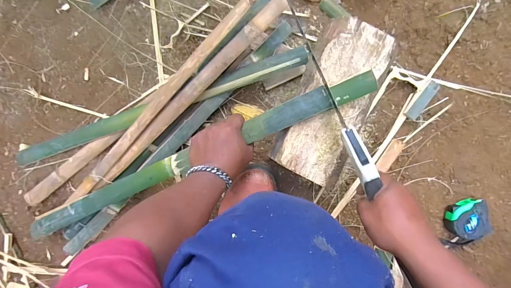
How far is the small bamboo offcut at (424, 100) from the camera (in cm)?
54.2
